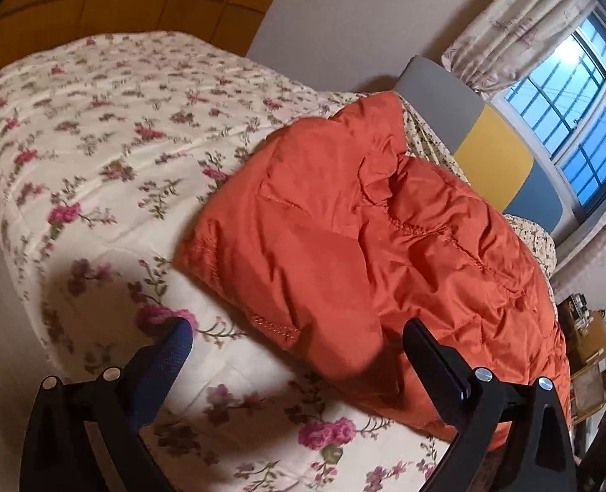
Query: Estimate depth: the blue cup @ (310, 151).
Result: The camera can't see the blue cup from here.
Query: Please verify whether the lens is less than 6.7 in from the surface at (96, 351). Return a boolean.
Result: true
